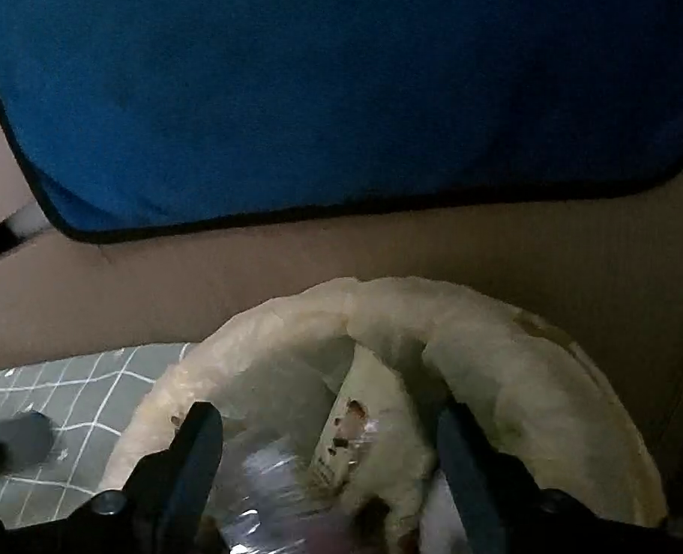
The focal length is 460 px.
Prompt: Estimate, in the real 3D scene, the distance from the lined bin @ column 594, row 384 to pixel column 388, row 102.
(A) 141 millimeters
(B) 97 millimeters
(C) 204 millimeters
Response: (A) 141 millimeters

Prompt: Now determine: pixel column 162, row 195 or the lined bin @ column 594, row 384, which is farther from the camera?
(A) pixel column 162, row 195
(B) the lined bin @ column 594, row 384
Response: (A) pixel column 162, row 195

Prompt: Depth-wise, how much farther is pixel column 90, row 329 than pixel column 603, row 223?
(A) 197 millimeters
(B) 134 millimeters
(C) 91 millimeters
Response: (B) 134 millimeters

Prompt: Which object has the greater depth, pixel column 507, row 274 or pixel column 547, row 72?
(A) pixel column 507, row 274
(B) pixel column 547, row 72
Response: (A) pixel column 507, row 274

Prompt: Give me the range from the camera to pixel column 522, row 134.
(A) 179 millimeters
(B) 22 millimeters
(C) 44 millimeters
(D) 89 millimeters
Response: (A) 179 millimeters

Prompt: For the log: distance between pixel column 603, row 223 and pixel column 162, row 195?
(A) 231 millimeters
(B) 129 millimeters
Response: (A) 231 millimeters

